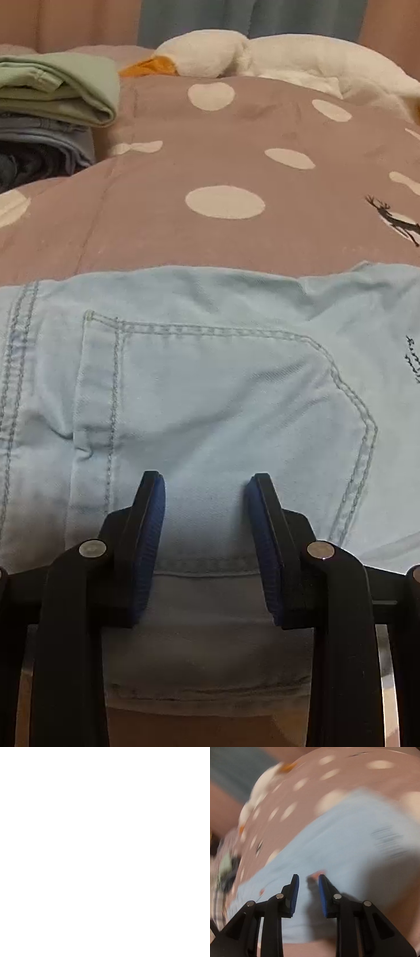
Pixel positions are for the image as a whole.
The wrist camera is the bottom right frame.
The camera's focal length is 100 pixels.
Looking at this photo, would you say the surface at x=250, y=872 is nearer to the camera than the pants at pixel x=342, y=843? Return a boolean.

False

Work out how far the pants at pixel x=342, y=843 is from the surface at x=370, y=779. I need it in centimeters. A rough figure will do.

17 cm.

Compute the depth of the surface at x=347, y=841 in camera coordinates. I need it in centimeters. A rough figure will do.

13 cm.

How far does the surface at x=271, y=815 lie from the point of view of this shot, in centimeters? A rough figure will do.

46 cm.

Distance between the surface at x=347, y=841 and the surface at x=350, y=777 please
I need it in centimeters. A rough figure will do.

20 cm.

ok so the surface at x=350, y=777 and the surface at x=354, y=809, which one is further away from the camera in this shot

The surface at x=350, y=777.

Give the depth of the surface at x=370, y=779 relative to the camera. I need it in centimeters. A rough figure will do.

15 cm.

